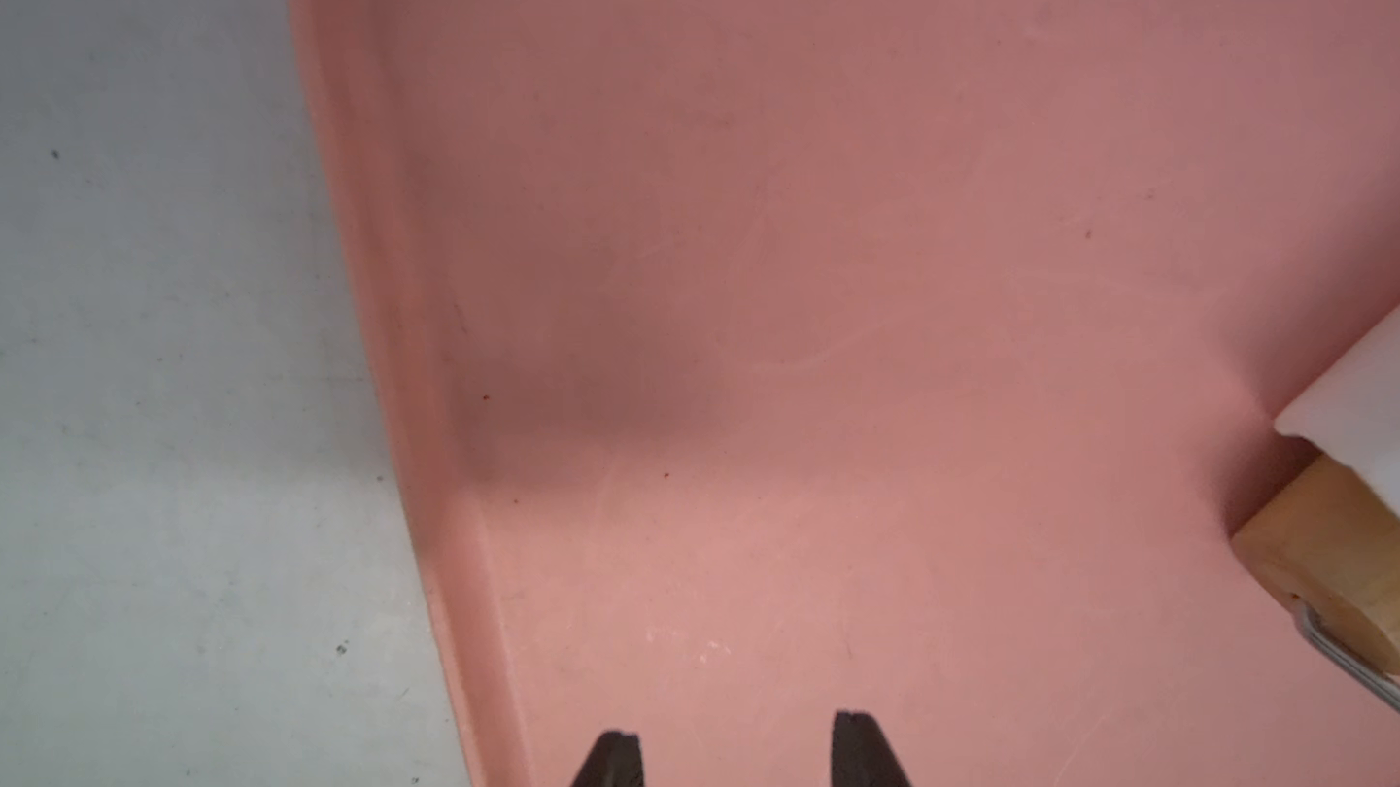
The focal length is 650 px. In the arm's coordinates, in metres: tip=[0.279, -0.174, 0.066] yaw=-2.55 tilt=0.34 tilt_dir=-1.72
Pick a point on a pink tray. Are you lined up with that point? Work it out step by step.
Pink tray: at (892, 155)
Where the gripper would land: (635, 574)
Gap right in the picture ≈ 0.053 m
Gap up in the picture ≈ 0.082 m
Picture right, in the arm's axes = (cos(yaw), sin(yaw)) = (cos(-2.55), sin(-2.55)) = (-0.830, -0.558)
Picture up, in the arm's axes = (-sin(yaw), cos(yaw)) = (0.558, -0.830)
Move = gap right * picture right + gap up * picture up = 0.053 * (-0.830, -0.558) + 0.082 * (0.558, -0.830) = (0.002, -0.098) m
Target = tip + move = (0.279, -0.174) + (0.002, -0.098) = (0.281, -0.272) m
Distance to move = sqrt(0.002^2 + (-0.098)^2) = 0.098 m
Lined up (within 0.02 m)? 0.098 >= 0.02, so no
